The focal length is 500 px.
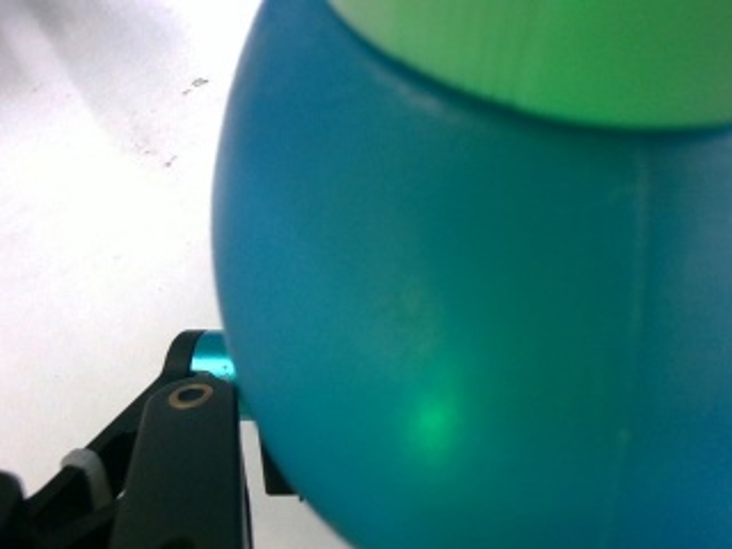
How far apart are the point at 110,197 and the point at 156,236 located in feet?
0.117

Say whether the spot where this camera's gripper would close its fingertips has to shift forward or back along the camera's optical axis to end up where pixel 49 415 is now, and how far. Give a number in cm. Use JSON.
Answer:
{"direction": "forward", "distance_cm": 8.4}

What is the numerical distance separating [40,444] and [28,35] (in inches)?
10.31

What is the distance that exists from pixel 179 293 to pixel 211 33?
0.182 meters

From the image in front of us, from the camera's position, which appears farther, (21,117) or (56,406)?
(21,117)

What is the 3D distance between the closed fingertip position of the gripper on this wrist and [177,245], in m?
0.157

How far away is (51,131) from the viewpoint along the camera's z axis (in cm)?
27.3

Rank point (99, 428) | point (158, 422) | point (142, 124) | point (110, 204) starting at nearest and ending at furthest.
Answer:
point (158, 422) → point (99, 428) → point (110, 204) → point (142, 124)

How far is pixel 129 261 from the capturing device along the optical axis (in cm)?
22.7

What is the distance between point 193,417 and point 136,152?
229mm

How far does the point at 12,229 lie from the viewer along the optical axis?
24.0 cm

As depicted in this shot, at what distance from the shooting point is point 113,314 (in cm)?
21.5

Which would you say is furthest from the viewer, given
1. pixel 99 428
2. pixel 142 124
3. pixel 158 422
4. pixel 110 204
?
pixel 142 124

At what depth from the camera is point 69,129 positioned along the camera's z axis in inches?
10.72

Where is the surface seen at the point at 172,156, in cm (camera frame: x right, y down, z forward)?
(-9.8, -6.0, 25.8)

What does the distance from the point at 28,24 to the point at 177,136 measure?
0.154 metres

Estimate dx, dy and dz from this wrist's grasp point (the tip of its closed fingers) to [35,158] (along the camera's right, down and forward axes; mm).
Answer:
(-184, -66, 151)

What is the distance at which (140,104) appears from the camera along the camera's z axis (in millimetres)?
280

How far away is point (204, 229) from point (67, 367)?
79 mm

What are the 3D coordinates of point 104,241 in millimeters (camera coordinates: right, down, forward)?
(-120, -15, 234)

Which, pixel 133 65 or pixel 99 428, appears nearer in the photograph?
pixel 99 428

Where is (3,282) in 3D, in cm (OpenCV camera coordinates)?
(-15.9, 0.4, 22.6)

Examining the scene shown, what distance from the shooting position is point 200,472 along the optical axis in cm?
5.9

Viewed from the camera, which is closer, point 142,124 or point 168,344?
point 168,344

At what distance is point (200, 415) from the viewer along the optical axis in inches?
2.74

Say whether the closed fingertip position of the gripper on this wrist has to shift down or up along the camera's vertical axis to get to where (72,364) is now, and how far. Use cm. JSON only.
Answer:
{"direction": "down", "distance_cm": 3.0}

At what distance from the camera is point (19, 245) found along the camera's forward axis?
23.5 cm
